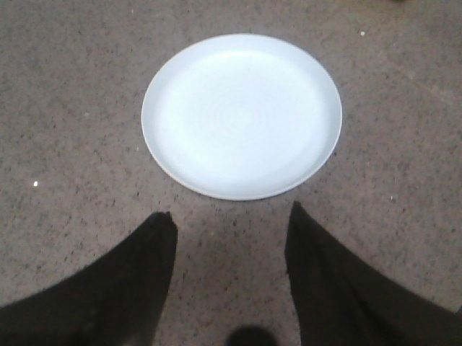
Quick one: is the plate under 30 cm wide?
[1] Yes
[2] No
1
